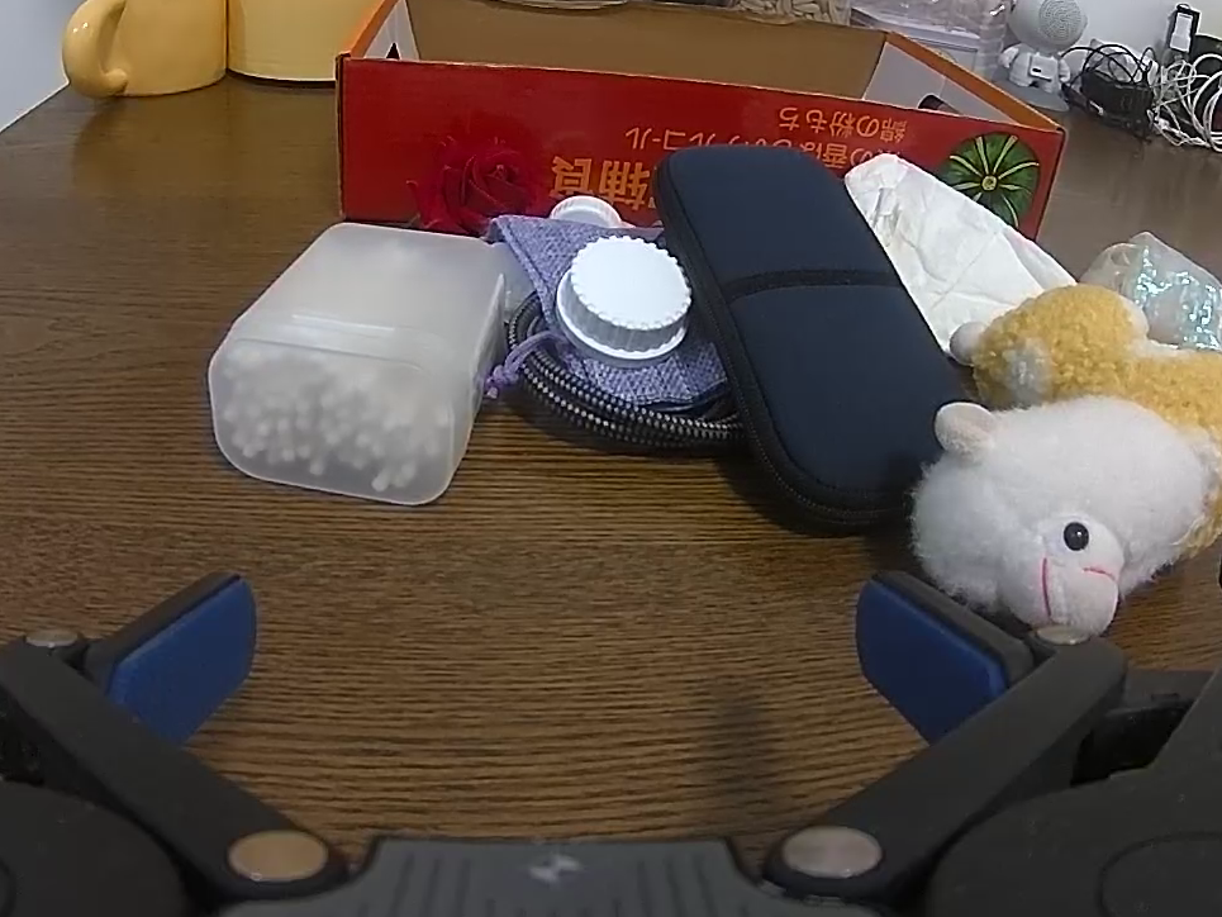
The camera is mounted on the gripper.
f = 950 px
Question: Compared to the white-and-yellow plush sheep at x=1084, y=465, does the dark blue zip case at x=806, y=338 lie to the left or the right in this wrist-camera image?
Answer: Left

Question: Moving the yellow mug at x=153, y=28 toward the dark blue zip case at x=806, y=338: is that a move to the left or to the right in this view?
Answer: Right

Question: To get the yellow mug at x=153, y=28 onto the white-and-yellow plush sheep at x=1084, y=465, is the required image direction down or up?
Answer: Down

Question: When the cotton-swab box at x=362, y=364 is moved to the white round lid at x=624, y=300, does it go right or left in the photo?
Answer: Right

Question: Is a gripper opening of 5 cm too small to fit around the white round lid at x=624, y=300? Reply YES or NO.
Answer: NO

